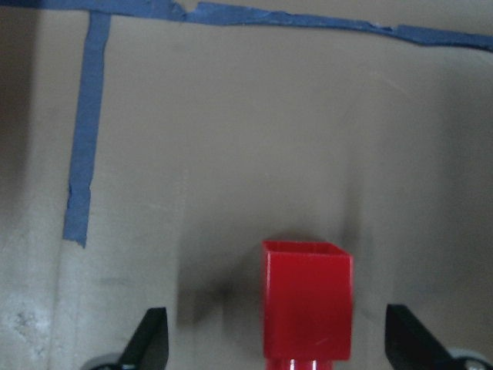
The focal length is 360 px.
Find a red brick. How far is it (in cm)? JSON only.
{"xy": [309, 307], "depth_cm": 12.7}
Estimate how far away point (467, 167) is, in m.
0.16
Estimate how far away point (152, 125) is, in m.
0.16
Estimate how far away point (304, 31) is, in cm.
16.3
